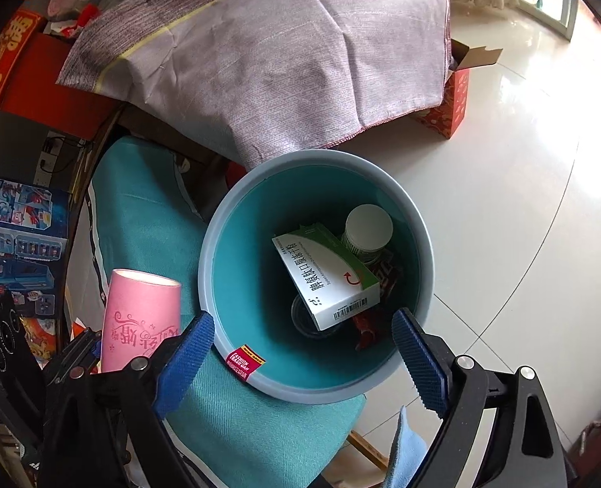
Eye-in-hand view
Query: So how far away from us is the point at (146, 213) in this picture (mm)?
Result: 330 millimeters.
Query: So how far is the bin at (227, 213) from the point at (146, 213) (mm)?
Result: 175 millimeters.
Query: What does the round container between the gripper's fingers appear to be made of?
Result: It appears to be made of plastic.
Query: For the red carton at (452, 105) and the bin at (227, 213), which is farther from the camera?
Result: The red carton.
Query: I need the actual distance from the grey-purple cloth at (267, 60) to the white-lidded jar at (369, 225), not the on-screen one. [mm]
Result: 210 millimeters.
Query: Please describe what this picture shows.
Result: A two-fingered gripper with blue pads is positioned over a round container holding several items, with a cloth-covered surface, a teal seat and a tiled floor around it.
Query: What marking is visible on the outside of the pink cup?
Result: It bears decorative lettering or ornament in a darker reddish pink.
